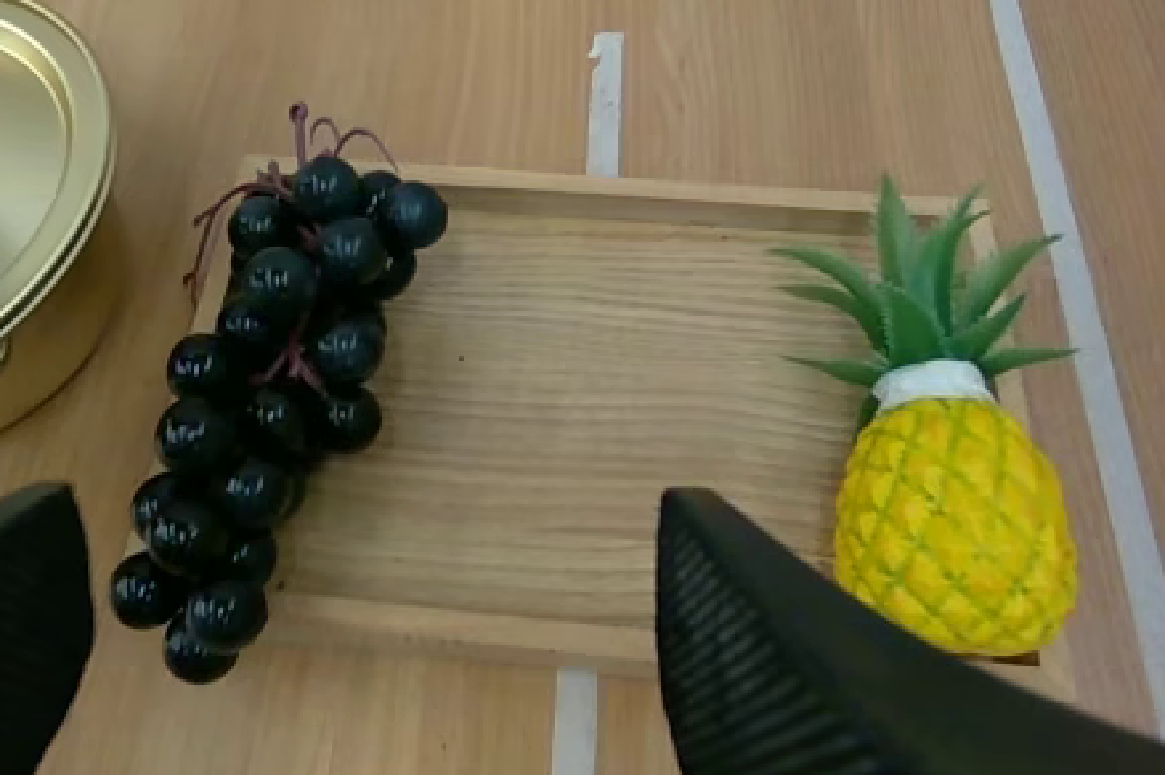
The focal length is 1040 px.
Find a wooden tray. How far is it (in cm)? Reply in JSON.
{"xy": [590, 341], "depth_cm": 34.4}
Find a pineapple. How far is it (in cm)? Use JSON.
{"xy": [954, 545], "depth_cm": 24.7}
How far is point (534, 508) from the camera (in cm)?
31.5
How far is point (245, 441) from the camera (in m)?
0.28
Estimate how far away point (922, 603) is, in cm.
24.8
